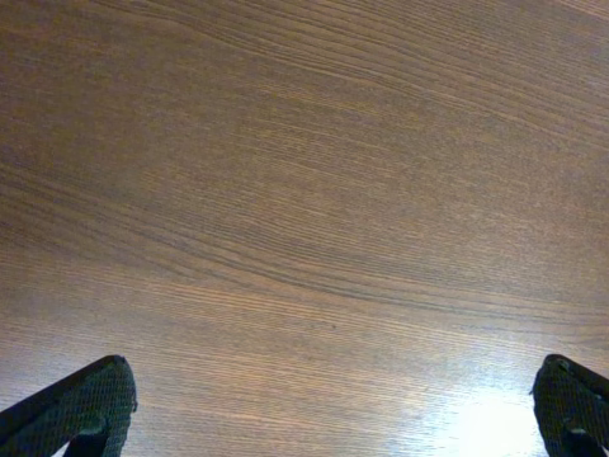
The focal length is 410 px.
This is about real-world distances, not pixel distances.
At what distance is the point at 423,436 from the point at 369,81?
29.0 cm

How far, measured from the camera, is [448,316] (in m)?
0.33

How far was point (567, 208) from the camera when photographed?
0.33 meters

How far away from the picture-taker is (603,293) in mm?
339

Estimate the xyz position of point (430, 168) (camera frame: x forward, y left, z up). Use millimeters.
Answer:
(318, -100, 48)

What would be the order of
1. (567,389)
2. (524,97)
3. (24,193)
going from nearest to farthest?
(567,389) < (24,193) < (524,97)

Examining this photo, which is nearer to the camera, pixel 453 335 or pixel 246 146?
pixel 246 146

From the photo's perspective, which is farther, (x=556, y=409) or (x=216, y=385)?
(x=216, y=385)

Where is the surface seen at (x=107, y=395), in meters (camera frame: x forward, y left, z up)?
(0.089, 0.041, -0.035)

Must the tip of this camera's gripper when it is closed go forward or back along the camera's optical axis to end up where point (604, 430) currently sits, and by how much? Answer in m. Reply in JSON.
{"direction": "back", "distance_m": 0.027}

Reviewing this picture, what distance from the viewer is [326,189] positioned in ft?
1.02

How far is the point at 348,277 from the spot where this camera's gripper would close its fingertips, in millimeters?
226

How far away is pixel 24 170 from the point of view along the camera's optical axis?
0.29 metres

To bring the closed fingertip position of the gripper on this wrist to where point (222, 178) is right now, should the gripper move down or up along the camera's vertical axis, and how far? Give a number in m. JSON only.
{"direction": "up", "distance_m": 0.070}

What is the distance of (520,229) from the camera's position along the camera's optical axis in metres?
0.33

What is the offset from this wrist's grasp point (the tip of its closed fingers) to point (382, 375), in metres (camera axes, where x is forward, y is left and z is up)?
(0.233, -0.056, -0.084)

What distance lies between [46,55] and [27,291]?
16.2cm

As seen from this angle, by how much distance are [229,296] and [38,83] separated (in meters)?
0.19

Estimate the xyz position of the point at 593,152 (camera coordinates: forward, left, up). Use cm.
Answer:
(32.9, -24.6, 6.4)

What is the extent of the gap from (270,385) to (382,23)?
28.9cm

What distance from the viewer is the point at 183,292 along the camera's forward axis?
310 mm

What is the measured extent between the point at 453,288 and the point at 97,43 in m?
0.32

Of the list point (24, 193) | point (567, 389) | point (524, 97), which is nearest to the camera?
point (567, 389)

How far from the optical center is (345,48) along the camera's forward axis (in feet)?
1.00

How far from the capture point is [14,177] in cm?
29.5

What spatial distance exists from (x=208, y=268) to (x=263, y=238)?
0.149 feet
